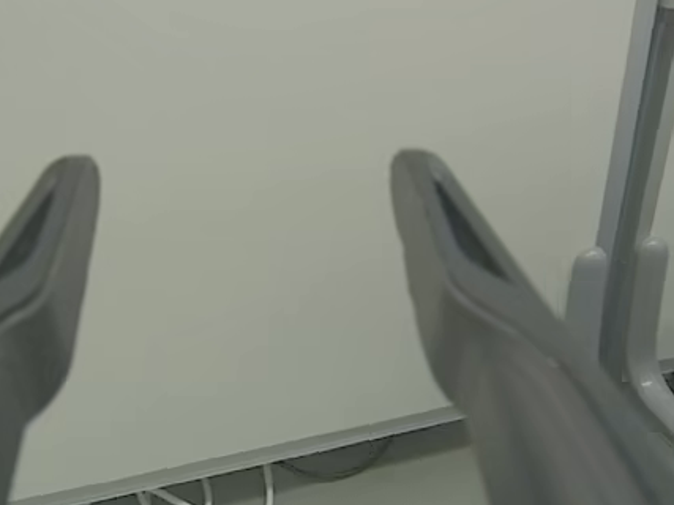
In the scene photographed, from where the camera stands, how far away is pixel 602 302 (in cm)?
87.4

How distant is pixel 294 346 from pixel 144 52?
1.048ft

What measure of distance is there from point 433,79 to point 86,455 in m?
0.462

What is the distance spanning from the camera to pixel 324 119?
2.149 ft

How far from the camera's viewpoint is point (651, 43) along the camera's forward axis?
2.477 feet

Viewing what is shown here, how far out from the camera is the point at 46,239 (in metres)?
0.088

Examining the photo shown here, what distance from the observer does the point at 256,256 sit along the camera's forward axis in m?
0.691

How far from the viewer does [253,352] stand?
738 mm

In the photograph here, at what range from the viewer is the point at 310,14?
0.607 meters

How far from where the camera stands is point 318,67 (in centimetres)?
63.0

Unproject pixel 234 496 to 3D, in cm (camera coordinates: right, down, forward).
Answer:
(-10.7, 24.9, 84.6)

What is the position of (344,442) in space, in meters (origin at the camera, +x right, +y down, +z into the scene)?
(0.008, 0.190, 0.833)

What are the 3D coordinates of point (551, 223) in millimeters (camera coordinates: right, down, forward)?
(216, -32, 803)

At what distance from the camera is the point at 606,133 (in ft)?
2.552

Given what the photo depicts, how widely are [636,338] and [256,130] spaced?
20.63 inches

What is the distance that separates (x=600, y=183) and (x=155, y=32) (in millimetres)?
479
